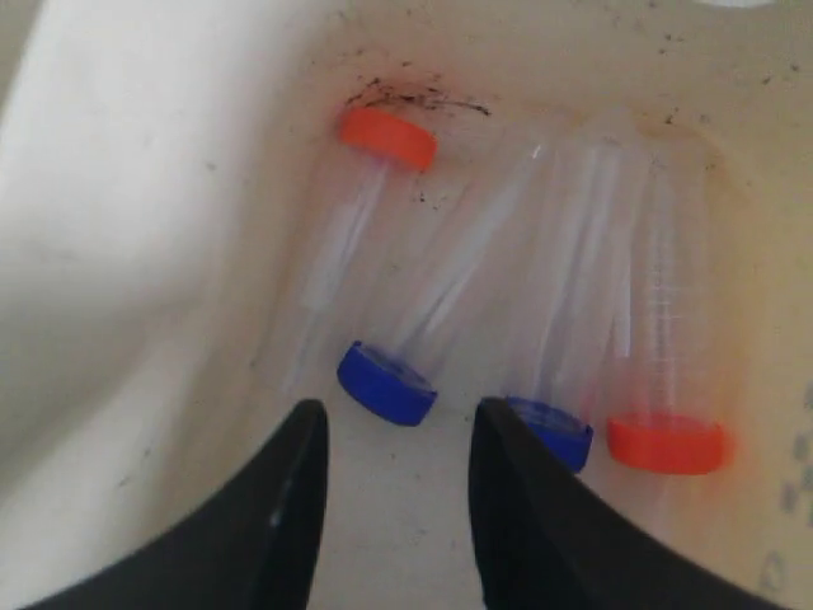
* **the blue cap at (x=565, y=426) lateral side relative to the gripper:** Right
* **the orange cap at (x=665, y=444) lateral side relative to the gripper:** Right
* **remaining fingertip advance to the blue cap at (x=565, y=426):** 3 inches
* **depth at the orange cap at (x=665, y=444):** 8 inches
